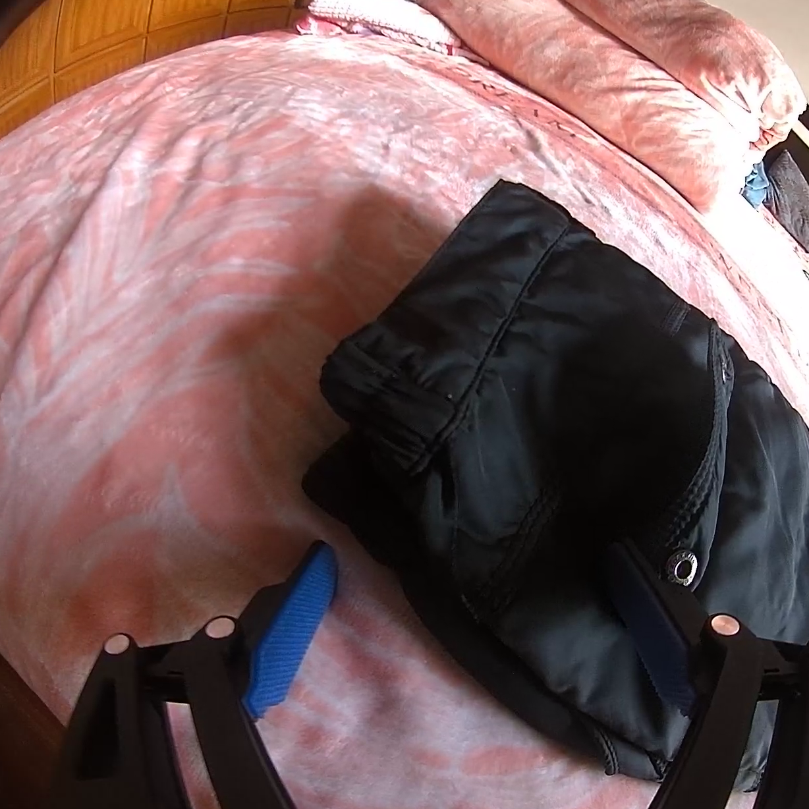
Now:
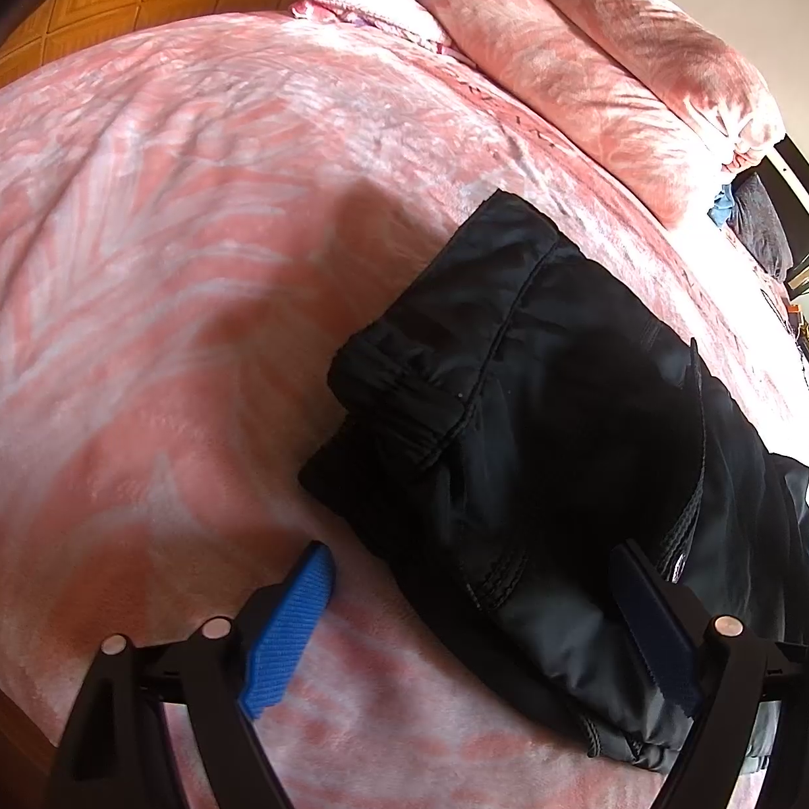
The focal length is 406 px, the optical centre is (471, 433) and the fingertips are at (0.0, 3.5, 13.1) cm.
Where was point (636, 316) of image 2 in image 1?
[659, 301]
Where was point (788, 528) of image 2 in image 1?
out of view
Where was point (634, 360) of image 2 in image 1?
[657, 348]
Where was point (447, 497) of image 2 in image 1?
[439, 503]
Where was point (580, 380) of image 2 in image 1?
[594, 372]
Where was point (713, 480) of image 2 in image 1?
[751, 474]
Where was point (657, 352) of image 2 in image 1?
[685, 337]
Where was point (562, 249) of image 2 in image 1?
[573, 235]
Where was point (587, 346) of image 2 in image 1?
[603, 336]
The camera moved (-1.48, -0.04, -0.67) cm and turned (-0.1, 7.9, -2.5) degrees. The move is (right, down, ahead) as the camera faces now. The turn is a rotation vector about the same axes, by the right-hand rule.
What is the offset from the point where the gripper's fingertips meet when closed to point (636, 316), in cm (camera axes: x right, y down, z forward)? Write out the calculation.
Same point in image 1: (659, 301)
Lens distortion: too large to triangulate
Depth by eye: about 16.8 cm
Right of the camera: about 7.5 cm
Down from the camera: about -5.3 cm
Offset = (right, down, depth) - fingertips = (7.5, -5.3, 16.8) - (0.0, 3.5, 13.1) = (7.5, -8.8, 3.7) cm
Would the fingertips close on that exact spot? no
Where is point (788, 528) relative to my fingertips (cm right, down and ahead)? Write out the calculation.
Same point in image 1: out of view, so can't triangulate
Depth by eye: about 19.1 cm
Right of the camera: about 19.9 cm
Down from the camera: about 6.0 cm
Offset = (right, down, depth) - fingertips = (19.9, 6.0, 19.1) - (0.0, 3.5, 13.1) = (19.9, 2.5, 6.0) cm
Would the fingertips close on that exact spot? no
